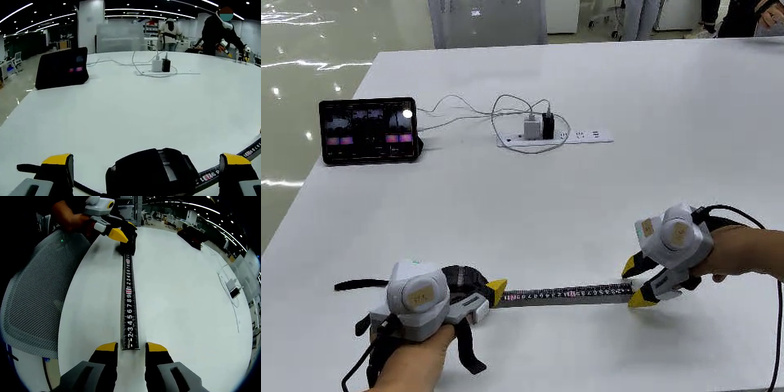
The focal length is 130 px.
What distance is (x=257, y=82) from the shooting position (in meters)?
0.465

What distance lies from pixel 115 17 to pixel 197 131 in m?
6.395

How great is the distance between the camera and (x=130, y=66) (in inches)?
23.84

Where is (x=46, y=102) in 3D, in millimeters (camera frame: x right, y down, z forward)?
(-256, 16, 326)

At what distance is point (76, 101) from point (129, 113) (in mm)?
157

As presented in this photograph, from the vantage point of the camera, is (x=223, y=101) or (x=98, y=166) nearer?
(x=98, y=166)

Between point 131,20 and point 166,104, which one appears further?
point 131,20

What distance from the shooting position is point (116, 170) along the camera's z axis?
0.303ft

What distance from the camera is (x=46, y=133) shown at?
218 millimetres

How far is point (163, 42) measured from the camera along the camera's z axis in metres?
2.688

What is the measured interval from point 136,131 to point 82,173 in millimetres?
123

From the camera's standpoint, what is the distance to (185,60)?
76.9cm

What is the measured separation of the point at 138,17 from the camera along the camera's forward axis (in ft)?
16.715

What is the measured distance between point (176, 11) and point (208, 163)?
6637mm

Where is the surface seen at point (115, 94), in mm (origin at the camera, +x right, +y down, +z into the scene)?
(-45, -9, 360)

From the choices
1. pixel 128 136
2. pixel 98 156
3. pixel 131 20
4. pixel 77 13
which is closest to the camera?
pixel 98 156

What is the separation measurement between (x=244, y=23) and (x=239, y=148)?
607.3 cm

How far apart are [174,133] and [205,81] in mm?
341

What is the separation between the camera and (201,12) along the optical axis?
4484mm

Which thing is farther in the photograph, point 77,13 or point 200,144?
point 77,13

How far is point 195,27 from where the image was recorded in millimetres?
4876

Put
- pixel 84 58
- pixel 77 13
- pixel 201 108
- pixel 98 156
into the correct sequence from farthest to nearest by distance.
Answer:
pixel 77 13 → pixel 84 58 → pixel 201 108 → pixel 98 156

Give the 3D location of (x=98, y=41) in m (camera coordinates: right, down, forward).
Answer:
(-0.298, -0.490, 1.011)
